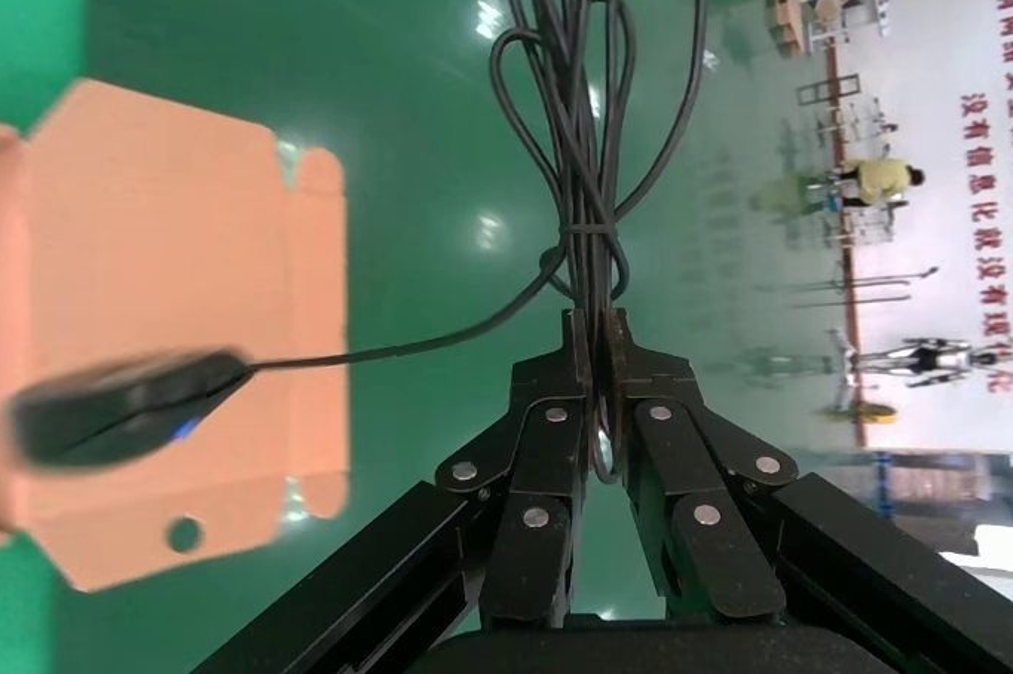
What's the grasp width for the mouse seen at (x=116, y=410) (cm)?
I'd say 7 cm.

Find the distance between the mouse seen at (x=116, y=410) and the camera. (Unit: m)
Around 0.43 m.

